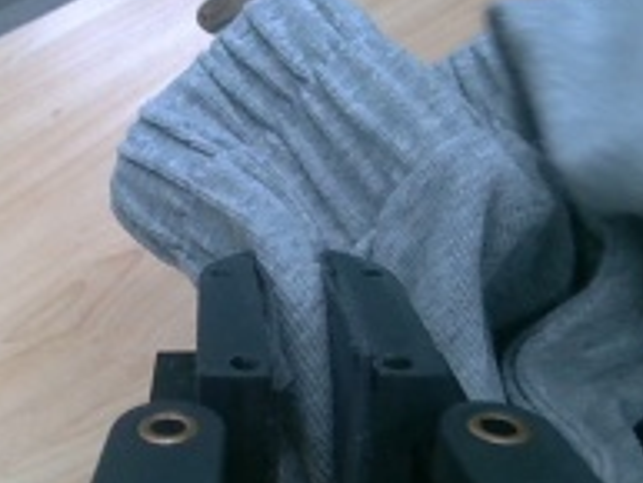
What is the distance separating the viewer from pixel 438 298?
0.400ft

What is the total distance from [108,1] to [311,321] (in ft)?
1.153

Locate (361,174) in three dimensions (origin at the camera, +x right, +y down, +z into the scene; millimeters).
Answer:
(7, -13, 143)

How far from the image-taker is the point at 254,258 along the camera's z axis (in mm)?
115

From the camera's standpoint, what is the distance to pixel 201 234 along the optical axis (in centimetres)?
13.4

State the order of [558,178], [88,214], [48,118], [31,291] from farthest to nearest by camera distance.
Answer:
[48,118], [88,214], [31,291], [558,178]

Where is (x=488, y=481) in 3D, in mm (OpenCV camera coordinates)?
(14, 21, 64)

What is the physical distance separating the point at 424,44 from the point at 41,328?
0.223 m

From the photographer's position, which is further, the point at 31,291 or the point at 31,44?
the point at 31,44

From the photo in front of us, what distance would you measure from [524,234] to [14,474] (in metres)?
0.170

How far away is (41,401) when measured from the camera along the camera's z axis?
0.233 meters

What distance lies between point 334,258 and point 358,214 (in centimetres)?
2.9

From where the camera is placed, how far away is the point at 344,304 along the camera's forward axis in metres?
0.095

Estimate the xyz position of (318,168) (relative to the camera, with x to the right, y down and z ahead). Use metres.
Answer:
(-0.001, -0.014, 0.143)

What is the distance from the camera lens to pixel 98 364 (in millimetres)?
242

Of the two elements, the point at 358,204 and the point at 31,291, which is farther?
the point at 31,291

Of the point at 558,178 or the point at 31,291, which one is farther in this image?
the point at 31,291

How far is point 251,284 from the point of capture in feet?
0.329

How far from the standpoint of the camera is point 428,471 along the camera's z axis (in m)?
0.080

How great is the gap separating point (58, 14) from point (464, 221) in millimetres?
339

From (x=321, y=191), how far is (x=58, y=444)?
0.139m

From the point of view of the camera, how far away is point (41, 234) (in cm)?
28.4

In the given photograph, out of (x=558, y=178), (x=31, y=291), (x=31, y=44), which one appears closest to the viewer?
(x=558, y=178)
